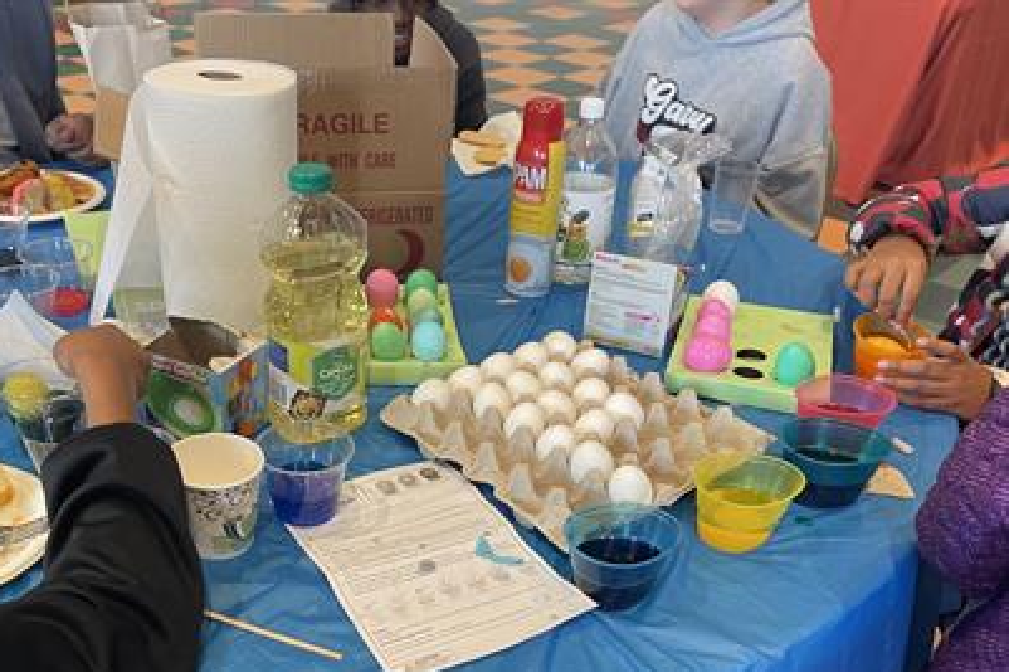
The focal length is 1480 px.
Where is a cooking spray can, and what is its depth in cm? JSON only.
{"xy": [537, 200], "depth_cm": 161.3}
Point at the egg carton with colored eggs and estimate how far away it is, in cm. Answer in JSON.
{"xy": [567, 429], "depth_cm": 135.1}
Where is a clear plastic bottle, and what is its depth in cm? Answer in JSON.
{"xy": [315, 310], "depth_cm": 144.0}
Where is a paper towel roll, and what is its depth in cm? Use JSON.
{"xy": [200, 187], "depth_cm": 144.5}
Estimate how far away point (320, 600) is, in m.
1.228
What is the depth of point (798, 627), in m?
1.207
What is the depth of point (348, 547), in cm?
128.0
